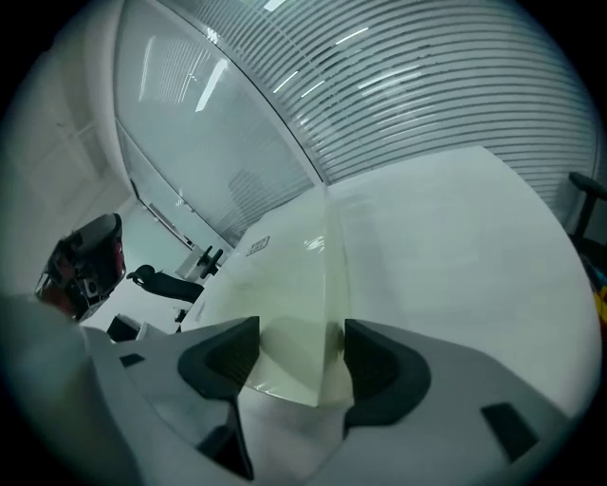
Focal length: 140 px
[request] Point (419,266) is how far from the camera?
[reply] About 11.8 cm.
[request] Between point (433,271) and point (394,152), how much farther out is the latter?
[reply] About 19.4 cm.
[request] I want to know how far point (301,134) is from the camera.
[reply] About 35.9 cm.
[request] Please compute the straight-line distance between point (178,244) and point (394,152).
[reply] About 323.5 cm.
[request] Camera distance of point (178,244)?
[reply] About 219.8 cm.
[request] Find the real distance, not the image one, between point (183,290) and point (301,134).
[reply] About 118.1 cm.
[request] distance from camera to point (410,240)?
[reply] About 14.3 cm.
